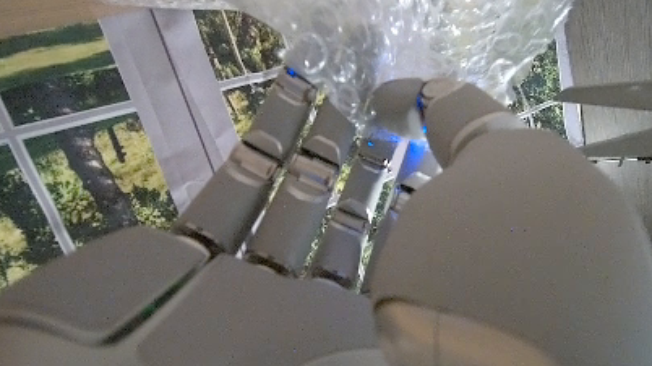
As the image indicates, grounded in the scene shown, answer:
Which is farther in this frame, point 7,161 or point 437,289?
point 7,161

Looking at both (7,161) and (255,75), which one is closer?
(7,161)

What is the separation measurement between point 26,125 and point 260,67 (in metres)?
0.264

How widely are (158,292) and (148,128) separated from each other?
471 mm

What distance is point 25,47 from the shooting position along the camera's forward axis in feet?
1.455

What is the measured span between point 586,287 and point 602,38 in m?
2.055

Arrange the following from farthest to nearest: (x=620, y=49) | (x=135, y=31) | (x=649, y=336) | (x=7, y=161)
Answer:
(x=620, y=49) → (x=135, y=31) → (x=7, y=161) → (x=649, y=336)

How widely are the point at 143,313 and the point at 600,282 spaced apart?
6.8 centimetres

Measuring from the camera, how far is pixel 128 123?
1.579 ft

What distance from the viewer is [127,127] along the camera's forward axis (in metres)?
0.481

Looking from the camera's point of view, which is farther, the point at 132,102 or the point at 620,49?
the point at 620,49

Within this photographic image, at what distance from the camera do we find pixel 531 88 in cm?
78.8

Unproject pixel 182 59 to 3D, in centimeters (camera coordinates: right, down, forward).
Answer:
(-17.8, -14.6, 50.3)

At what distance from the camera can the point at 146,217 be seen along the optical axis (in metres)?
0.489

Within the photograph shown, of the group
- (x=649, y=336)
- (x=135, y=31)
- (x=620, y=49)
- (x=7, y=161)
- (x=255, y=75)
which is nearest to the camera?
(x=649, y=336)

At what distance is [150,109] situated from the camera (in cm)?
48.9

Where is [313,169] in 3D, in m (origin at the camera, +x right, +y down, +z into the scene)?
(-0.003, -0.004, 0.113)

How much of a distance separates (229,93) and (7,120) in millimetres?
225

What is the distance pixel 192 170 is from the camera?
50.4 cm

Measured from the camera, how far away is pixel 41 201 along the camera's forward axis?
1.483 ft

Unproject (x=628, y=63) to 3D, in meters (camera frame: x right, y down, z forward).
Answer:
(1.392, -0.509, 1.474)

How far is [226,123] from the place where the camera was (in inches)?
20.45

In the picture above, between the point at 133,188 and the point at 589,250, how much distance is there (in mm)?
512
